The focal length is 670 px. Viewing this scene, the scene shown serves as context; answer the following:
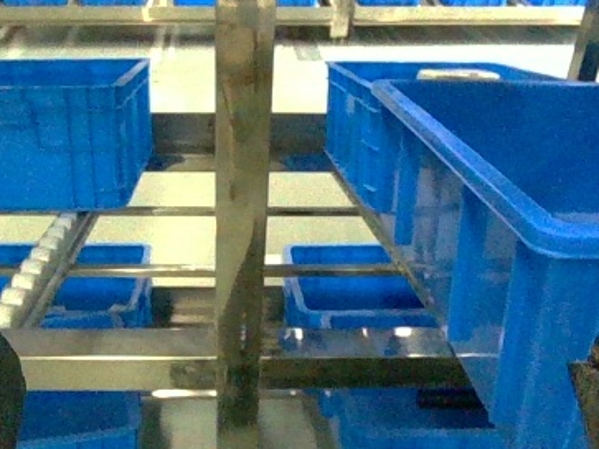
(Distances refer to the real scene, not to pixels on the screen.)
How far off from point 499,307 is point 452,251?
10.1 centimetres

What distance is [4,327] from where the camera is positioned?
583 millimetres

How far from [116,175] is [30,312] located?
25.9 centimetres

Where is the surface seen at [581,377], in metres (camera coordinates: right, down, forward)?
(0.042, 0.023, 0.104)

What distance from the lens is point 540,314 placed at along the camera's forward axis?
0.404 meters

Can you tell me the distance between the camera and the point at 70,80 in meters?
1.157

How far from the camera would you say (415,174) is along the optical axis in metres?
0.678

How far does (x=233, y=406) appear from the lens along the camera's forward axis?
0.592 metres

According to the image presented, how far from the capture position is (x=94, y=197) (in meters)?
0.851

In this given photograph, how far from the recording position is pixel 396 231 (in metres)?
0.732

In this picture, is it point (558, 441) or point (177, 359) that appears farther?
point (177, 359)

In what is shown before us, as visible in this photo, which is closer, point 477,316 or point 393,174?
point 477,316

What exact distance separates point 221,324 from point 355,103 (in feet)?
1.689

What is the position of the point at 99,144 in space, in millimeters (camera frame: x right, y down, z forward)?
(-252, -102, 829)

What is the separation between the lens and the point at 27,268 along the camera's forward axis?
2.288ft

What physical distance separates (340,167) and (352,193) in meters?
0.080

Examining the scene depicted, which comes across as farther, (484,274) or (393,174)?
(393,174)
